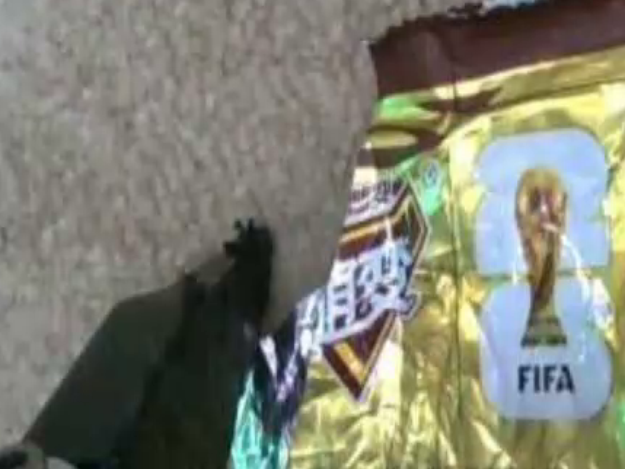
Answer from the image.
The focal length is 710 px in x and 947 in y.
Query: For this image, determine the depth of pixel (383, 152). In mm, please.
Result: About 123 millimeters from the camera.
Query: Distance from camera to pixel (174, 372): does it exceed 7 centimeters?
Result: yes
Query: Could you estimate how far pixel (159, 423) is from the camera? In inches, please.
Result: Close to 3.9 inches.
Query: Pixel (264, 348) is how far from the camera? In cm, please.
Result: 13.2 centimeters or so.
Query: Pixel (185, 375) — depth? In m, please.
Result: Roughly 0.109 meters.
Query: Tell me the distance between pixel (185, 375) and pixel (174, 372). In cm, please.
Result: My estimate is 0.4 centimeters.
